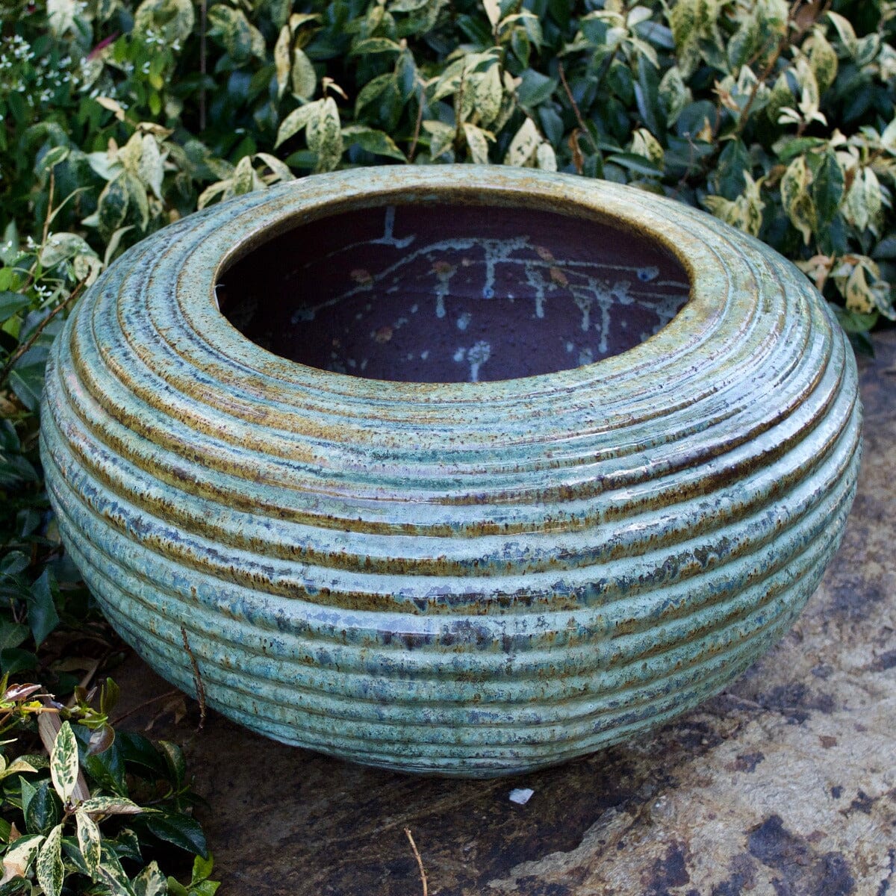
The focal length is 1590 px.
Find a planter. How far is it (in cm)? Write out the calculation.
Location: (449, 479)
Edges: (48, 454), (856, 461)
Span in pixels = √((856 − 48)² + (461 − 454)²) = 808 px
Real span ≈ 50.8 cm
Depth = focal length × real span ÷ span in pixels = 1590 × 50.8 ÷ 808 = 100.0 cm
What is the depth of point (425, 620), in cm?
94.0
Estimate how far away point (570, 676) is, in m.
0.97
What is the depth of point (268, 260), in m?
1.29
